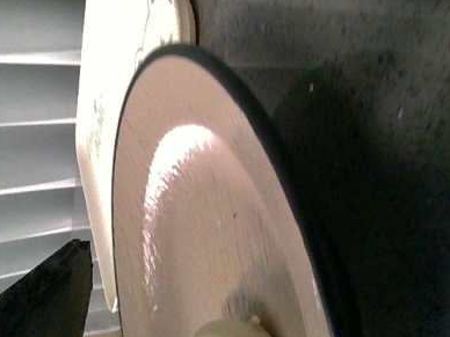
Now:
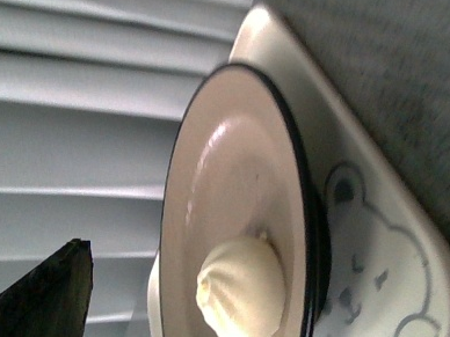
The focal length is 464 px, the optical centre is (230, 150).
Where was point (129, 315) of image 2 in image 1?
[72, 183]
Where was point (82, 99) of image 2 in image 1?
out of view
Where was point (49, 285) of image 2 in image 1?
on the gripper
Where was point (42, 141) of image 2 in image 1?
out of view
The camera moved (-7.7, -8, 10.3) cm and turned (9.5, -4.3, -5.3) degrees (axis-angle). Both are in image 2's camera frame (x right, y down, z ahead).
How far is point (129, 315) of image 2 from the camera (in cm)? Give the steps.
Match in image 1: (72, 183)
Lens distortion: small
With the camera's turn undone = (72, 183) rotated by (-9.5, 4.3, 5.3) degrees = (101, 247)
Parallax in y = 247 - 315 = -68 px
Pixels from centre = 247 - 150 = 97 px
Depth = (focal length · move down - pixels from centre · move ahead) / parallax = (464 · (-8) - 97 · 10.3) / (-68) = (-3712 - 999.1) / (-68) = -4711.1 / (-68) = 69.3 cm
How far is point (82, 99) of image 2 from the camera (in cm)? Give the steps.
Match in image 1: out of view, so can't triangulate
Depth ≈ 39.8 cm
